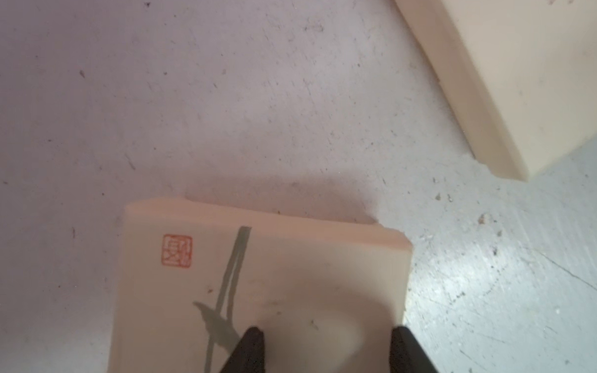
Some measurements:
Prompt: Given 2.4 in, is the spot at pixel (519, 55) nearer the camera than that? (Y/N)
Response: N

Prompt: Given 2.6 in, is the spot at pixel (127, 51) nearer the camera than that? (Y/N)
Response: N

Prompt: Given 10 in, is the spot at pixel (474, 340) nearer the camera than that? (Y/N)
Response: Y

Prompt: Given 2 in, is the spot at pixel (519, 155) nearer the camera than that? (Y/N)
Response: N

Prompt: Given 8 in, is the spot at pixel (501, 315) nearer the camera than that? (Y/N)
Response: Y

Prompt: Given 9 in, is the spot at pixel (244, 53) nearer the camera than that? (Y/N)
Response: Y

